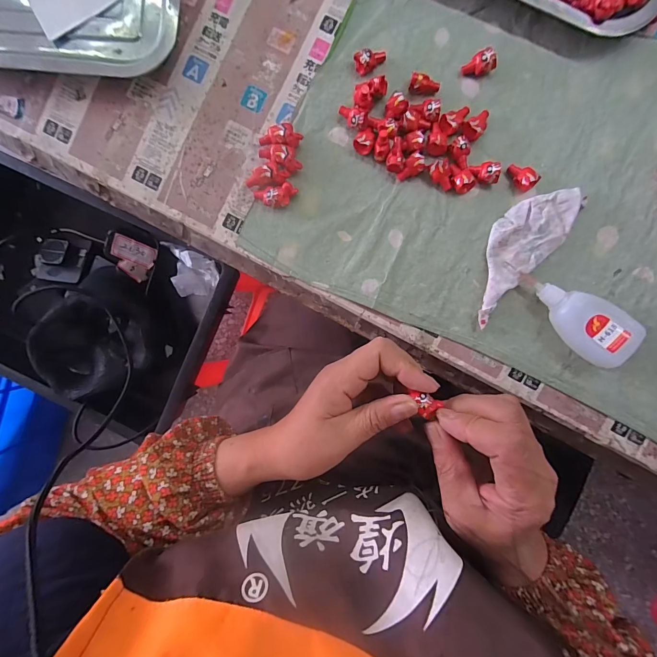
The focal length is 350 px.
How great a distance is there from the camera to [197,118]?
1.042 ft

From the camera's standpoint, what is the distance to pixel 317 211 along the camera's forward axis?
1.027ft

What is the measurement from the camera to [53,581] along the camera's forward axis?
0.201m

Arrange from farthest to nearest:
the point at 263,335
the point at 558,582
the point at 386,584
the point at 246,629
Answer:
1. the point at 263,335
2. the point at 558,582
3. the point at 386,584
4. the point at 246,629

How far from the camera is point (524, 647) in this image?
0.195m

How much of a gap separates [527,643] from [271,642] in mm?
142

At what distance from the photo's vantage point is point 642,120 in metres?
0.290

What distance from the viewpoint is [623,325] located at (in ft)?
0.894

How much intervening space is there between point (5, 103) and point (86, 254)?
283mm

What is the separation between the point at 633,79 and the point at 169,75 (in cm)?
39.4

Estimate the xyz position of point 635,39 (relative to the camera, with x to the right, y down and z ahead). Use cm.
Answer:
(24.9, -23.5, 28.6)

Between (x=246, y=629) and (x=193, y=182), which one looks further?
(x=193, y=182)

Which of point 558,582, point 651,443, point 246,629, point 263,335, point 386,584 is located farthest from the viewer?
point 263,335

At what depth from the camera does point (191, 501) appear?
0.936 ft

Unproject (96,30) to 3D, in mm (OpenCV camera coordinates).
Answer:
(-210, -269, 318)

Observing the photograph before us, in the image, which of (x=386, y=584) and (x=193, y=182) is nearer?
(x=386, y=584)

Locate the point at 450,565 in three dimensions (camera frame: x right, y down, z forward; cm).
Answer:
(7.7, 15.0, 22.3)

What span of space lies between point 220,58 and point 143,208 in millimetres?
151

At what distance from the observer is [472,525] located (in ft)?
0.794

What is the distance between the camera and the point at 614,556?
1041 millimetres

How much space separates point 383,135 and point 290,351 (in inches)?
9.80

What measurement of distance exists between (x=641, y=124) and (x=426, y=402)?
29.2 centimetres

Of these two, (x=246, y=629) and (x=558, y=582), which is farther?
(x=558, y=582)
